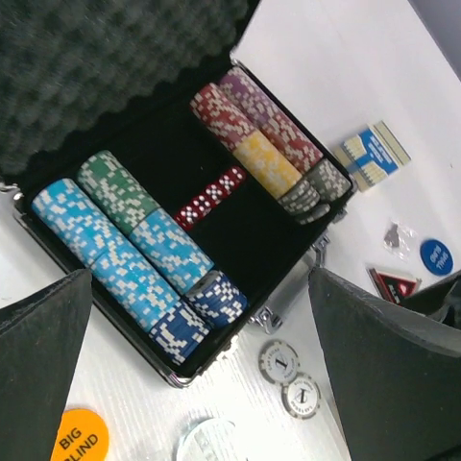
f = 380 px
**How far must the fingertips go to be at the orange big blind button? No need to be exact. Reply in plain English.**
Something like 210 mm.

